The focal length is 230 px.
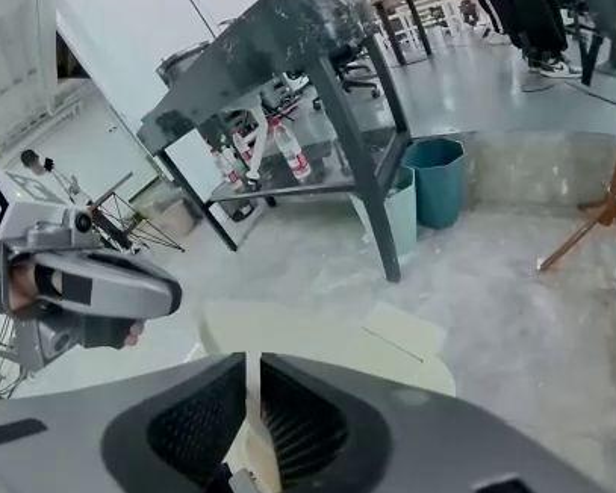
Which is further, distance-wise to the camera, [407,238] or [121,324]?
[407,238]

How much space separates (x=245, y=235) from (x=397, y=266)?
1.013 metres

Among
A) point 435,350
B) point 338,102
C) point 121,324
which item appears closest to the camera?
point 121,324

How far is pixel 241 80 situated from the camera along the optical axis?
0.455 metres

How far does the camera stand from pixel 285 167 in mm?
997

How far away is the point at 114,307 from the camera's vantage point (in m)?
0.106

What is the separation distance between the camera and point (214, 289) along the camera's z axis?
3.905 ft

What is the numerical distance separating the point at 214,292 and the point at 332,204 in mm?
837

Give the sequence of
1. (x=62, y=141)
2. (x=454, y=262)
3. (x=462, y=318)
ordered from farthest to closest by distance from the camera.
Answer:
(x=62, y=141), (x=454, y=262), (x=462, y=318)

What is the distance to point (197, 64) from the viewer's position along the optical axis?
45.3 centimetres

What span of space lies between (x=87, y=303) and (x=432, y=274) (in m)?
0.905

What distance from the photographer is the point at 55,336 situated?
100 millimetres

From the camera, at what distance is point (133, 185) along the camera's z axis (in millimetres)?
3794

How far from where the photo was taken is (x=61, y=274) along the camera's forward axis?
3.61 inches

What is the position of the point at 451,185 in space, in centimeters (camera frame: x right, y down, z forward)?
(50.1, -20.4, 74.7)

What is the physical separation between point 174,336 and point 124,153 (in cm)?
457.3

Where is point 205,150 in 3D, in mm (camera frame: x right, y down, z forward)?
(-772, -758, 1569)

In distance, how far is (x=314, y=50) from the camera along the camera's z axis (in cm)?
35.3

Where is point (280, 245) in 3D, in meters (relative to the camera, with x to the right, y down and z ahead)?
(-0.147, -0.004, 1.254)

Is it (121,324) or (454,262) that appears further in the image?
(454,262)

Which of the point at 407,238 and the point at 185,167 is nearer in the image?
the point at 407,238

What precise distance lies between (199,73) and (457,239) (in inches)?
40.36

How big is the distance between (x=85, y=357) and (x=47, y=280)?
196.1 centimetres
